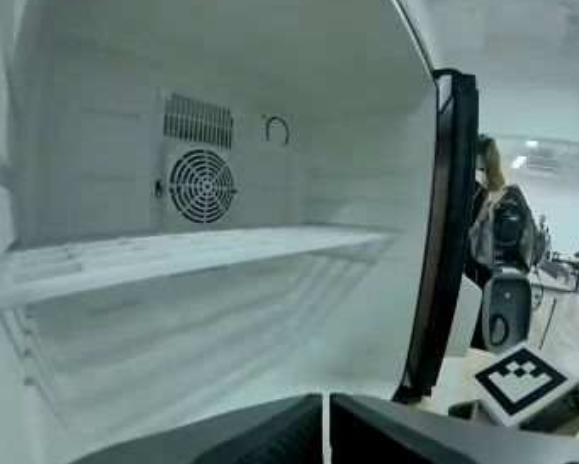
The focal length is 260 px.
From the round fan vent at x=199, y=184 to the solid shelf at x=172, y=259 it is 19.3 centimeters.
The surface at x=404, y=301 has a depth from the camera of 31.8 centimeters.
Along the camera's viewing axis, the surface at x=408, y=264 is 31.5 centimeters out.
Looking at the round fan vent at x=199, y=184 and the solid shelf at x=172, y=259, what sits nearer the lens is the solid shelf.
In the real scene, the surface at x=505, y=252 and the surface at x=408, y=264 are separated by 106.4 centimeters, point to point.
